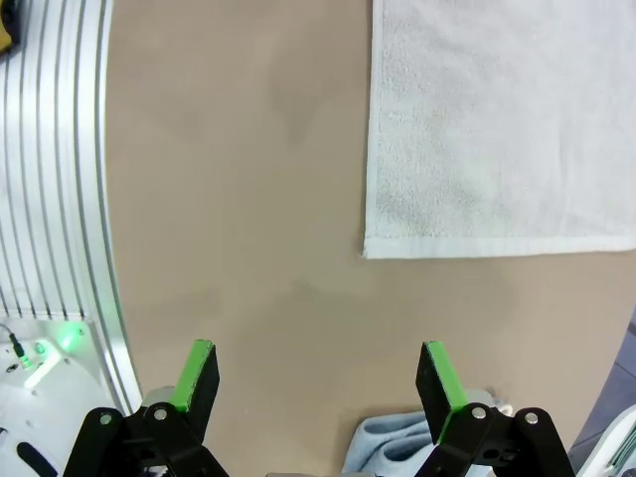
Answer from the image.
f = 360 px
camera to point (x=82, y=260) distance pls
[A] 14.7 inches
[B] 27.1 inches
A
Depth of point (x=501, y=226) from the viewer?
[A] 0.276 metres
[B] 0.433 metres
A
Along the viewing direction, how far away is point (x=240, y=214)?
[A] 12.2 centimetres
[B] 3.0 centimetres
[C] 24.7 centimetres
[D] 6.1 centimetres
C
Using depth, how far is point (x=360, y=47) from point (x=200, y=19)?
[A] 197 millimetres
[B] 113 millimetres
B
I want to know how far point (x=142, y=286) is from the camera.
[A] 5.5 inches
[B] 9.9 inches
B
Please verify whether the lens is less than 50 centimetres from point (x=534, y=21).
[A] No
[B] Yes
B
